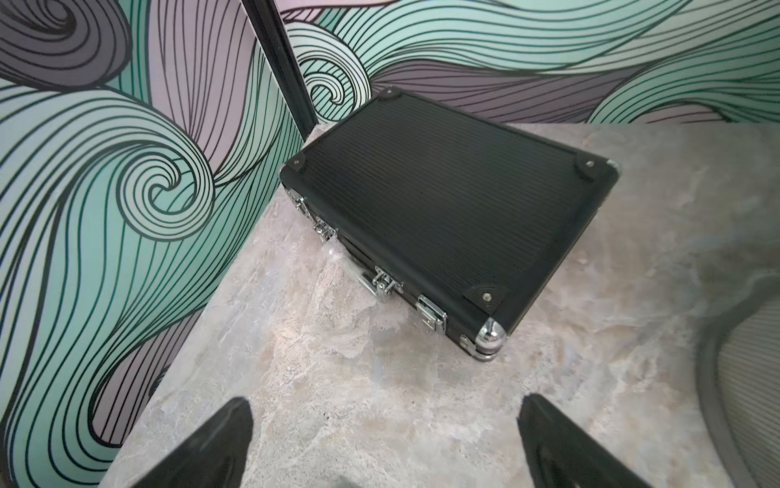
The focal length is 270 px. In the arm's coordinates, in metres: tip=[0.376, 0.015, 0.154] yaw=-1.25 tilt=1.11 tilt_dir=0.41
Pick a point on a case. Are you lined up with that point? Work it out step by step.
Case: at (459, 204)
Spot straight below the gripper: (417, 437)
Offset right in the picture ≈ 0.055 m
Offset up in the picture ≈ 0.163 m
Picture right, in the arm's axes = (cos(yaw), sin(yaw)) = (cos(-1.25), sin(-1.25)) = (0.315, -0.949)
Picture up, in the arm's axes = (-sin(yaw), cos(yaw)) = (0.949, 0.315)
Move = offset right × picture right + offset up × picture up = 0.055 × (0.315, -0.949) + 0.163 × (0.949, 0.315) = (0.172, -0.001) m
Target = tip + move = (0.376, 0.015) + (0.172, -0.001) = (0.548, 0.014) m
Length of the move = √(0.172² + (-0.001)²) = 0.172 m
Lined up (within 0.02 m)? 0.172 ≥ 0.02, so no
